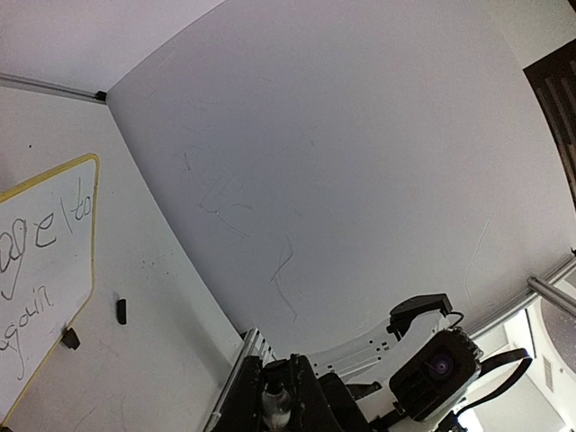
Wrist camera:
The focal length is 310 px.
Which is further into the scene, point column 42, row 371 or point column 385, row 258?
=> point column 385, row 258
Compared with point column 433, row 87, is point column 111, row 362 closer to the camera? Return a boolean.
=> true
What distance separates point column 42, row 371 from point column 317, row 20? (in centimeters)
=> 81.8
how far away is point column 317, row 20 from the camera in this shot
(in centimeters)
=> 61.7
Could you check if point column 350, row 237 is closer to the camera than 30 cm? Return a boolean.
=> false
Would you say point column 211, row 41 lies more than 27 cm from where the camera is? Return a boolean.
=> true
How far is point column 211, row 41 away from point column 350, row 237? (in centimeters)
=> 57.4
